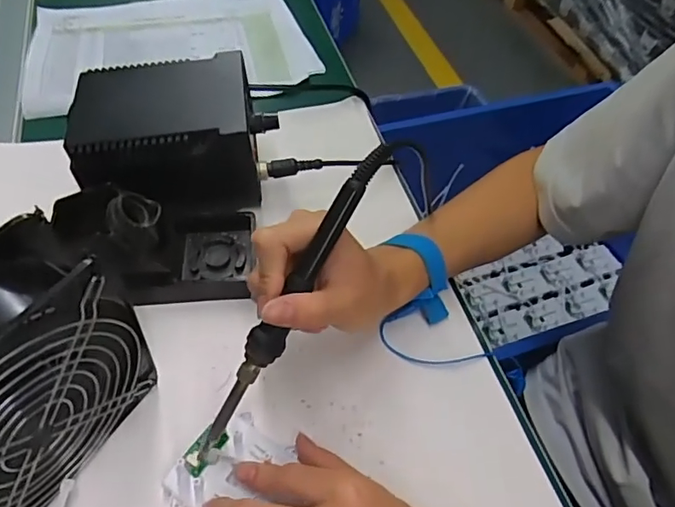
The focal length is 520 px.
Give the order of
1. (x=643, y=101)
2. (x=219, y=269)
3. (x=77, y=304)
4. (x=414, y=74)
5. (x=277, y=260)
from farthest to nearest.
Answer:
(x=414, y=74) > (x=219, y=269) > (x=643, y=101) > (x=277, y=260) > (x=77, y=304)

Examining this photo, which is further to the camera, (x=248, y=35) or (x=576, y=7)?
(x=576, y=7)

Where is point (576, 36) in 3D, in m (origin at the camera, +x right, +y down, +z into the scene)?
(0.696, -0.631, 1.523)

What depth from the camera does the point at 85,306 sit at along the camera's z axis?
0.256 metres

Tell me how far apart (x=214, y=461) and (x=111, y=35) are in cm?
51.4

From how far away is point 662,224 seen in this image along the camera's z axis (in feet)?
1.150

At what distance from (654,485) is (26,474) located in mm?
450

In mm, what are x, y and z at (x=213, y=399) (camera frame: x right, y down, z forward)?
(-86, 101, 364)

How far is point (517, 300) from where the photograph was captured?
2.904 ft

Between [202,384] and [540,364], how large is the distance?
0.389m

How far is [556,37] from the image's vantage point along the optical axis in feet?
5.040

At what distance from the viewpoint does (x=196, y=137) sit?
1.321ft

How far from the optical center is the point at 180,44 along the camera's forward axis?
0.626 meters

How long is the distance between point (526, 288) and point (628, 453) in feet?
1.557

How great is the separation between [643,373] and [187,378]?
1.106 ft

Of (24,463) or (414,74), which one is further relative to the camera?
(414,74)

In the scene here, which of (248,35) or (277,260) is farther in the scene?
(248,35)

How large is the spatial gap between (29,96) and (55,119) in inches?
1.68

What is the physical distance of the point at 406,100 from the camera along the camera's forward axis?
3.992 ft

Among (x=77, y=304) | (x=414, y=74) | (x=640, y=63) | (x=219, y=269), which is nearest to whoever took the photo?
(x=77, y=304)

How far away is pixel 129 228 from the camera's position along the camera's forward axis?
36.4 centimetres

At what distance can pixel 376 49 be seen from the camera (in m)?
1.588

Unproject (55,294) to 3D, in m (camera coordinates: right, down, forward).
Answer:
(-0.129, 0.019, 0.239)
